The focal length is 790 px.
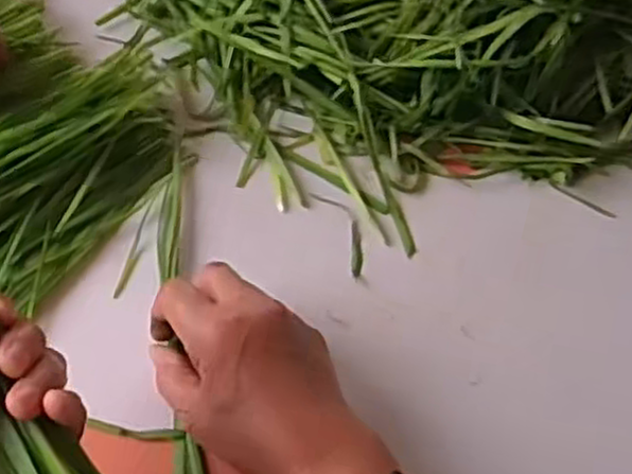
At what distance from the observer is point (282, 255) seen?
504mm

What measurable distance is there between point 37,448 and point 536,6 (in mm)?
404

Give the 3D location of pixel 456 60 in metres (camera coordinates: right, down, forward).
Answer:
(0.089, -0.115, 0.535)

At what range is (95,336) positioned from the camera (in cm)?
44.7

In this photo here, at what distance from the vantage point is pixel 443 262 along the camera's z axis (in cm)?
52.7

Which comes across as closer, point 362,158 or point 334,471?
point 334,471

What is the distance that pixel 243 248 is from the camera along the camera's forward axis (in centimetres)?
49.9

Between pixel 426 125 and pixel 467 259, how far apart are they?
0.317 feet

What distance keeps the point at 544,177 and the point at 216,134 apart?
0.23m

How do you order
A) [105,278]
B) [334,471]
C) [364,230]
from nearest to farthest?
1. [334,471]
2. [105,278]
3. [364,230]

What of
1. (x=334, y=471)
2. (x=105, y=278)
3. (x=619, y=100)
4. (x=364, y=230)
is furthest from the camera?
(x=619, y=100)

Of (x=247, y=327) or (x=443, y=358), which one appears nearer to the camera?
(x=247, y=327)

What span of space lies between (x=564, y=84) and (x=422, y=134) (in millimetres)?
103

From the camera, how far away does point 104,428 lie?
41.5cm

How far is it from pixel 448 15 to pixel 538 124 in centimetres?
9.4

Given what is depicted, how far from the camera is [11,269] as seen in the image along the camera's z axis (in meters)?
0.45

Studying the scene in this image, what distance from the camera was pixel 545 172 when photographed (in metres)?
0.57

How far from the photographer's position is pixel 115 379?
17.16 inches

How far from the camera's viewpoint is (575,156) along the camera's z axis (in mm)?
569

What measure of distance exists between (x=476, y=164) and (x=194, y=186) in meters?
0.20

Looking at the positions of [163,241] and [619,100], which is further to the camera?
[619,100]

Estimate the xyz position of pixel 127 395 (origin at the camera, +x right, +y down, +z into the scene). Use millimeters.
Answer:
(-104, 88, 432)

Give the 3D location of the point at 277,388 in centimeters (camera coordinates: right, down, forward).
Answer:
(-1.9, 7.2, 38.4)
